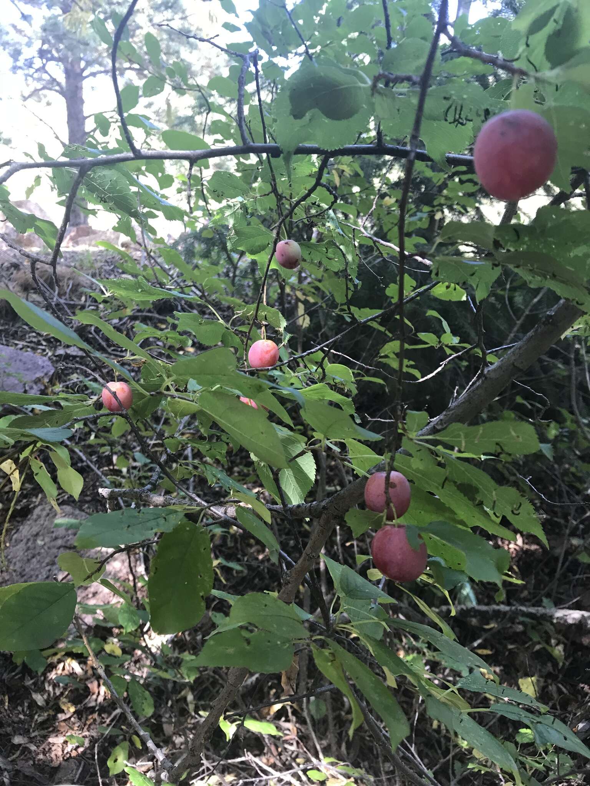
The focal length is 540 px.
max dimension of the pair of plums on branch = 0.043 m.
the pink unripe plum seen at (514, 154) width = 0.026 m.
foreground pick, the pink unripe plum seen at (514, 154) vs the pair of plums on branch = The pink unripe plum.
